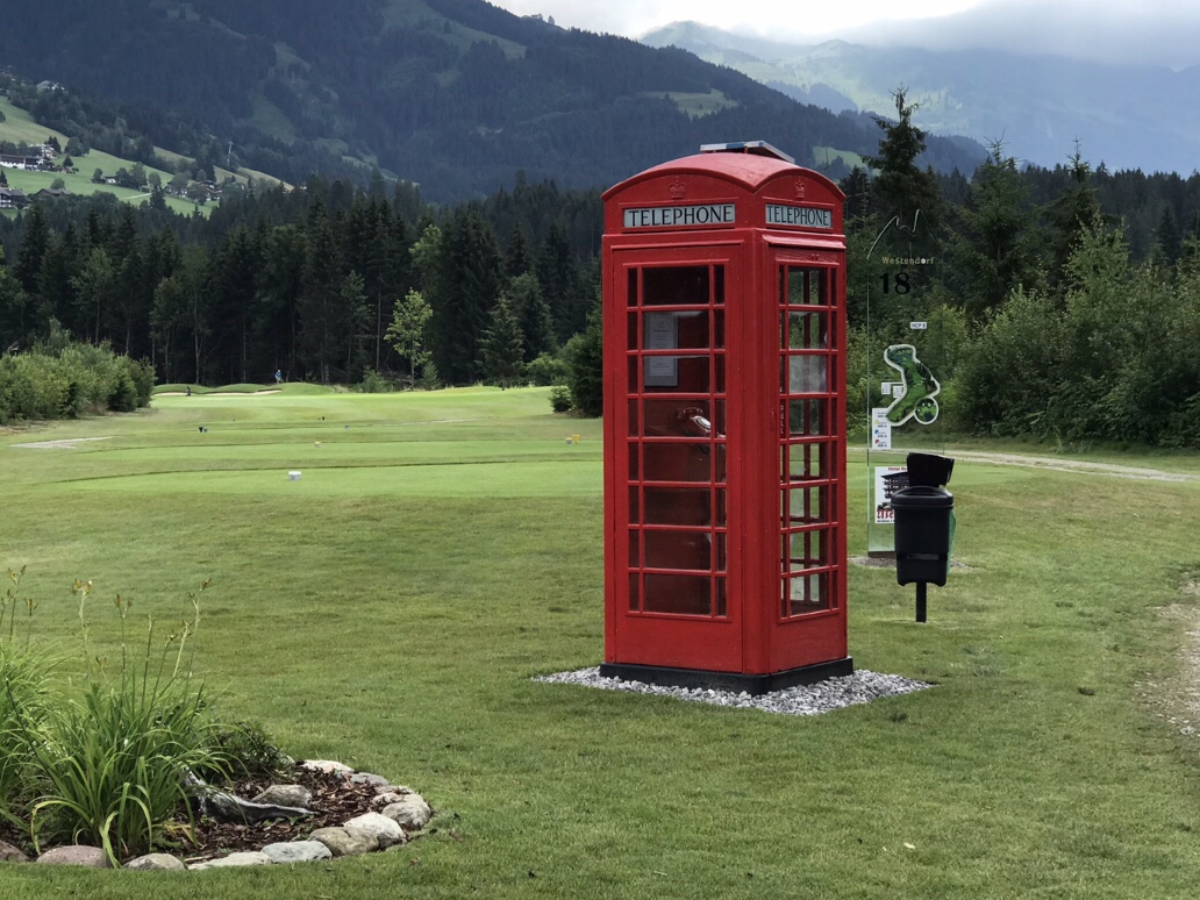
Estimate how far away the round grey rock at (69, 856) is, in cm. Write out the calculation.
Edge pixels: (36, 858), (110, 864)
Physical span ≈ 32.0 cm
Span in pixels = √((110 − 36)² + (864 − 858)²) = 74 px
Focal length ≈ 1450 px
Distance from the camera = focal length × physical span / span in pixels = 1450 × 32.0 / 74 = 627.0 cm
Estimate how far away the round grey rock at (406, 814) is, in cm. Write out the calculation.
Edge pixels: (392, 802), (420, 828)
Physical span ≈ 19.3 cm
Span in pixels = √((420 − 392)² + (828 − 802)²) = 38 px
Distance from the camera = focal length × physical span / span in pixels = 1450 × 19.3 / 38 = 736.4 cm
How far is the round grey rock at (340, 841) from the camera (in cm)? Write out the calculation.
Edge pixels: (312, 839), (374, 836)
Physical span ≈ 28.4 cm
Span in pixels = √((374 − 312)² + (839 − 836)²) = 62 px
Distance from the camera = focal length × physical span / span in pixels = 1450 × 28.4 / 62 = 664.2 cm
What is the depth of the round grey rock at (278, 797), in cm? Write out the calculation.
Edge pixels: (257, 794), (311, 801)
Physical span ≈ 27.6 cm
Span in pixels = √((311 − 257)² + (801 − 794)²) = 54 px
Distance from the camera = focal length × physical span / span in pixels = 1450 × 27.6 / 54 = 741.1 cm
